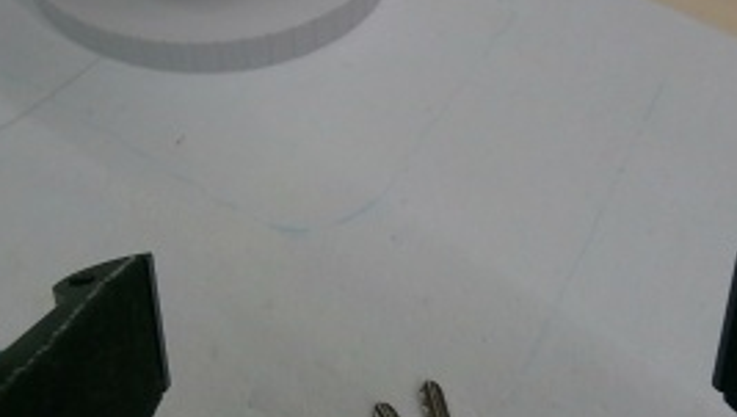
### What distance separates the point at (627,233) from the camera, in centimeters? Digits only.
21.6

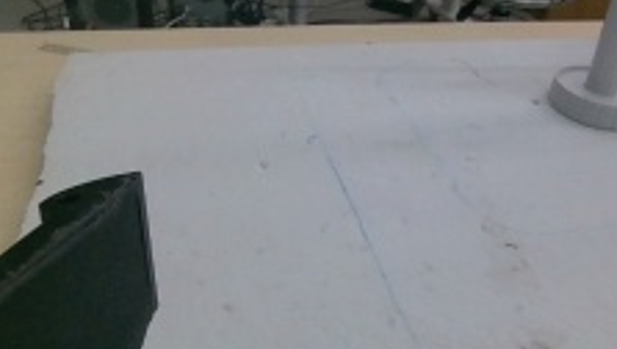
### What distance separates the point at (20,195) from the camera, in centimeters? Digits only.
30.9

